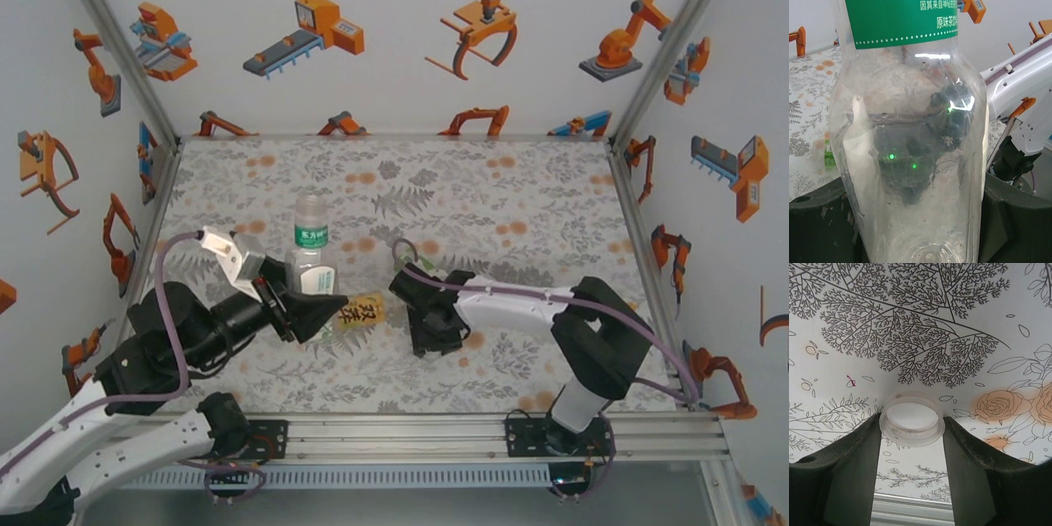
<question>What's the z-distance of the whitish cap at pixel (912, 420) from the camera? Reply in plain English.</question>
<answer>It's roughly 5.9 in from the lens.</answer>
